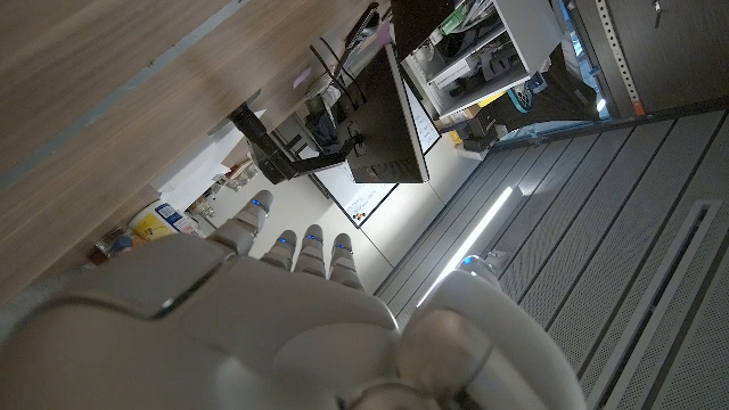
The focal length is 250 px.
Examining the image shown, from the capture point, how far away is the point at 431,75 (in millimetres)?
2362

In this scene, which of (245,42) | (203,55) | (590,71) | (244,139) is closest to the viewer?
(203,55)

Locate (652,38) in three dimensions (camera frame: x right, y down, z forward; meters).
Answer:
(1.798, -0.982, 1.554)

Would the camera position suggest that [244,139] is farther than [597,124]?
No

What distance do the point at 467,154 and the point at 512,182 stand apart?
53.5cm

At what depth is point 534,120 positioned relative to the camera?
88.12 inches

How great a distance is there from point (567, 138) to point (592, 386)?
195.1cm

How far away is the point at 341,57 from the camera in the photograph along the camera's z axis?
1.01m

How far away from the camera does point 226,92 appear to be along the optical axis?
40.9 centimetres

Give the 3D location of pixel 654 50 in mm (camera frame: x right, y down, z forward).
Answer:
(1841, -925, 1578)

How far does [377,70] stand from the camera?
74.4 centimetres

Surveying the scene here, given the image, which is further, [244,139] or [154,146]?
[244,139]

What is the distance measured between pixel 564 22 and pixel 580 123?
760 mm

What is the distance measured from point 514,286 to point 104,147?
1.90m

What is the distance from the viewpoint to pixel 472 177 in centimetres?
280.2

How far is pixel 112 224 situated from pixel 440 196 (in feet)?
8.40

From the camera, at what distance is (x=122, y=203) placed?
445 millimetres

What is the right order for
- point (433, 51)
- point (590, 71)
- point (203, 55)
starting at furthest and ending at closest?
point (433, 51) → point (590, 71) → point (203, 55)

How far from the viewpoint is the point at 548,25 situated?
1.75m

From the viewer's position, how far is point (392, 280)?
2439 mm

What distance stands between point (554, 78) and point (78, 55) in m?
2.51

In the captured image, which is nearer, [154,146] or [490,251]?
[154,146]

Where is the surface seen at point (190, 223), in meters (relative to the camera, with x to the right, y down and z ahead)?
(-0.502, 0.035, 0.750)
